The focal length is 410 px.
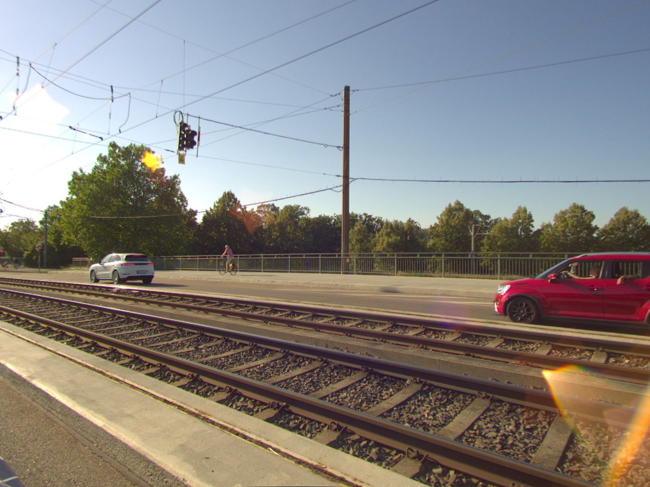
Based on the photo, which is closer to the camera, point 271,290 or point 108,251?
point 271,290

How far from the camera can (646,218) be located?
219ft

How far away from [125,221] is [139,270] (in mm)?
25745

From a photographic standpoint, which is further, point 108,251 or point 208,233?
point 208,233

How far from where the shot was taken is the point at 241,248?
61.4m

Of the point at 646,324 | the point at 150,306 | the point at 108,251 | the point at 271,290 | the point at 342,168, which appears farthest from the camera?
the point at 108,251

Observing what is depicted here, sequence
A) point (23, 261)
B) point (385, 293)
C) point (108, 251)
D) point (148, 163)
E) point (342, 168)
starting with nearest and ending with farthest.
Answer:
point (385, 293), point (342, 168), point (108, 251), point (148, 163), point (23, 261)

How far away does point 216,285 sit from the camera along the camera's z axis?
69.7 feet

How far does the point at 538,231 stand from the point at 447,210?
1445cm

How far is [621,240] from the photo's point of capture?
220 feet

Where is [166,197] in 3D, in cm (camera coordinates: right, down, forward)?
(-1838, -515, 4594)

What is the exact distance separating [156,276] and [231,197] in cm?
4429

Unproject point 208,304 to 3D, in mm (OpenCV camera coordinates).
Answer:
(-3321, 1711, 11370)

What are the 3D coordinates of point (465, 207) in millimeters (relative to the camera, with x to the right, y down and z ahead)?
(21559, -5309, 64133)

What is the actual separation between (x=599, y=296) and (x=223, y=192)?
5976 centimetres

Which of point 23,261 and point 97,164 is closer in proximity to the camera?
point 97,164

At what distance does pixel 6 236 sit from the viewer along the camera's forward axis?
220ft

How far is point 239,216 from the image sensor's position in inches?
2567

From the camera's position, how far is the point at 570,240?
65080 millimetres

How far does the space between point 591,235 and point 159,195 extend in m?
62.7

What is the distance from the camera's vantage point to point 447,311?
36.4 feet

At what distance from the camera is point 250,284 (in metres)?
22.2

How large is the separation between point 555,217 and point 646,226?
1228 cm
